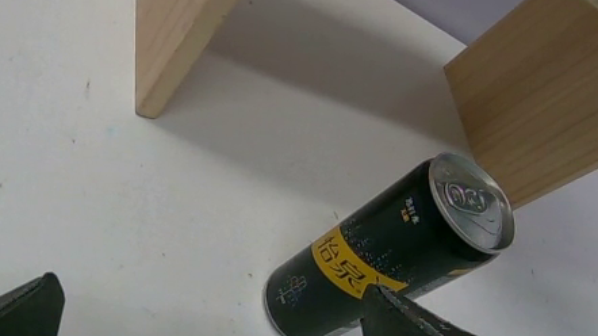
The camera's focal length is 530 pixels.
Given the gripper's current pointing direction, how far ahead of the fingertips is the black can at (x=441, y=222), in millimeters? 69 mm
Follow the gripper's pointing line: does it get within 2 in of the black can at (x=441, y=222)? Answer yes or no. no
